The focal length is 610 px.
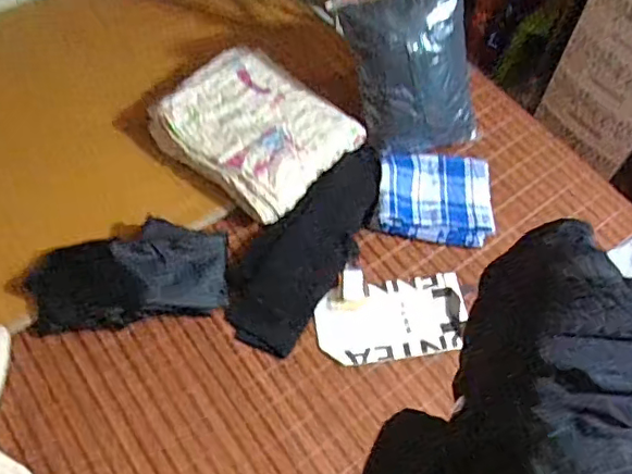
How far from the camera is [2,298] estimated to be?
1.28 meters

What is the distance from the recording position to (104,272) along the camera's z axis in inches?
49.33

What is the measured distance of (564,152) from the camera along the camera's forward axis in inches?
57.46

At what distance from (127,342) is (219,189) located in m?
0.39

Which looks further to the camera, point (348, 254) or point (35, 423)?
point (348, 254)

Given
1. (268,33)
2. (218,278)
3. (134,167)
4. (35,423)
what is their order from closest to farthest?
(35,423)
(218,278)
(134,167)
(268,33)

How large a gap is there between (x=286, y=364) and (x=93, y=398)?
0.36 meters

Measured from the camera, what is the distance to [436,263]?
4.355 ft

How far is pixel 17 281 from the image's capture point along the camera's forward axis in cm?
126.0

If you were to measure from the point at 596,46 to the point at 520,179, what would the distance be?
0.52 meters

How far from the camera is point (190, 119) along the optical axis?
1406 mm

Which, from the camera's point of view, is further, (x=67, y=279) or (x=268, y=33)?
(x=268, y=33)

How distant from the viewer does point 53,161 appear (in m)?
1.45

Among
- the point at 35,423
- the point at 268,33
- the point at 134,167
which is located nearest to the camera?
the point at 35,423

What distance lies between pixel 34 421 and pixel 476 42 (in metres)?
1.72

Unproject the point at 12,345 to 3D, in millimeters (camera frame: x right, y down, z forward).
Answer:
(-575, 204, 1213)

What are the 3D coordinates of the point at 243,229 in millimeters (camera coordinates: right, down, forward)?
(-158, -17, 1361)

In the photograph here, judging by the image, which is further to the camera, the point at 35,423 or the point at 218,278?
the point at 218,278

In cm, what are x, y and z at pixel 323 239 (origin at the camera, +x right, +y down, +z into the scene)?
(1.9, 0.5, 132.9)

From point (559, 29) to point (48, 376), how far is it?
1.60 metres

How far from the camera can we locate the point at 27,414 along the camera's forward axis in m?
1.16

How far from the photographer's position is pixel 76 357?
121.7 cm

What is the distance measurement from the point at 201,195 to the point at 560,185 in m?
0.84
